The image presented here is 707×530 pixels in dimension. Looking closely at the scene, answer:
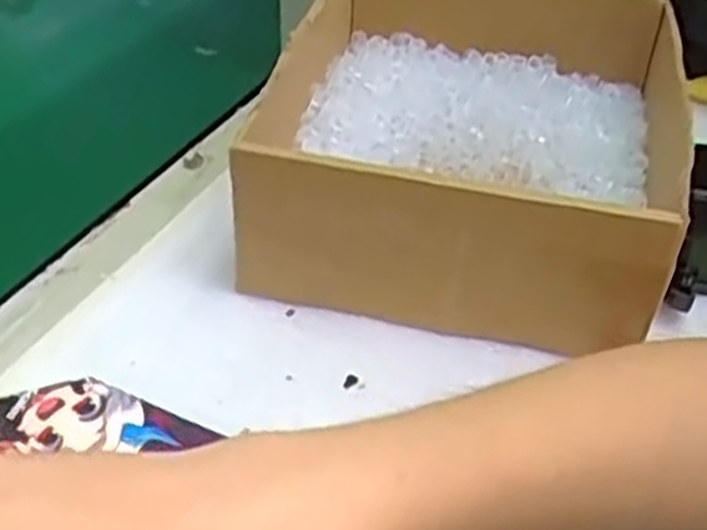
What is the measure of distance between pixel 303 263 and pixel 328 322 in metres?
0.026

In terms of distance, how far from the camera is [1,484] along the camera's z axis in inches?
6.33

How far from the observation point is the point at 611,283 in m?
0.353

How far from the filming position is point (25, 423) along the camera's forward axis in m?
0.328

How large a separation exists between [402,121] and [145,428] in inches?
8.38

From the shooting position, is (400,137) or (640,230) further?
(400,137)

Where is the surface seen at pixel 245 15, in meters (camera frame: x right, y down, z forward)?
(-0.068, -0.156, 0.605)

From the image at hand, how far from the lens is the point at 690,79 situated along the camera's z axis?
520mm

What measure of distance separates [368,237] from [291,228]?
1.18 inches

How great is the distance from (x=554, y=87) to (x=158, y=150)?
0.300m

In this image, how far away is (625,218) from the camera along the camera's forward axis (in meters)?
0.327

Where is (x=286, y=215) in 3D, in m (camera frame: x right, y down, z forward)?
(-0.025, -0.019, 0.361)

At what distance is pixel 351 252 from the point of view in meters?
0.364

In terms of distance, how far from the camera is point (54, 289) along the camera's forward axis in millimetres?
412

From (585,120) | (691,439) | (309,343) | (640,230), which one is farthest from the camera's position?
(585,120)

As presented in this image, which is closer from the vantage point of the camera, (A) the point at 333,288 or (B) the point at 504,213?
(B) the point at 504,213

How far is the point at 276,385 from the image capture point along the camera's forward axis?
14.14 inches

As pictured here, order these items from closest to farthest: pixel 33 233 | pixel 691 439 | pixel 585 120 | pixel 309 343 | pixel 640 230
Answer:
pixel 691 439
pixel 640 230
pixel 309 343
pixel 585 120
pixel 33 233

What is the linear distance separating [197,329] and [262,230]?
46mm

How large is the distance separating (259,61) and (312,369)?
256mm

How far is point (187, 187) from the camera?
47.5cm

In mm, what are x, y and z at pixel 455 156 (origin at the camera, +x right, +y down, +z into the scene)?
(50, -53, 466)

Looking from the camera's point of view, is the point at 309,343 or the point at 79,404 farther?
the point at 309,343
